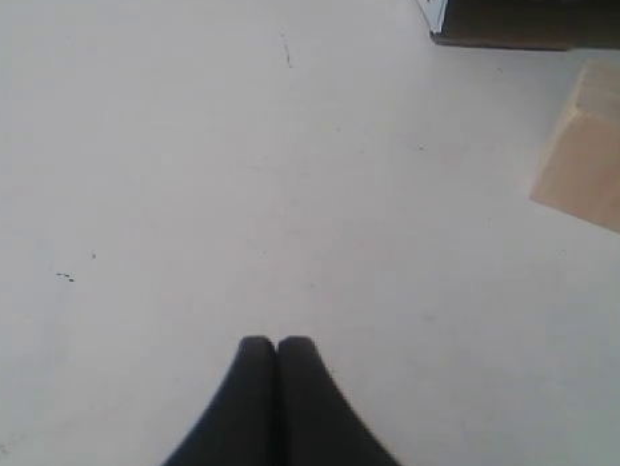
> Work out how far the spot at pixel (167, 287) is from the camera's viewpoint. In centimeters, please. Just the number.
29.4
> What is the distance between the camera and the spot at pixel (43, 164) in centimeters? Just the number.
33.8
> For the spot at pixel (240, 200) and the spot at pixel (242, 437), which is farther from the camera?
spot at pixel (240, 200)
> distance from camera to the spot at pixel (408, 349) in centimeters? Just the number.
28.8
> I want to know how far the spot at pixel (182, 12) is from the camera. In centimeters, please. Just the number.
46.5
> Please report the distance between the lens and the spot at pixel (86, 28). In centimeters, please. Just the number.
43.5
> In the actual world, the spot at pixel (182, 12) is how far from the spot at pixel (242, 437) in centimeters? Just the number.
43.2
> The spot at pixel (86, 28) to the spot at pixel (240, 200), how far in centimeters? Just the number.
19.4
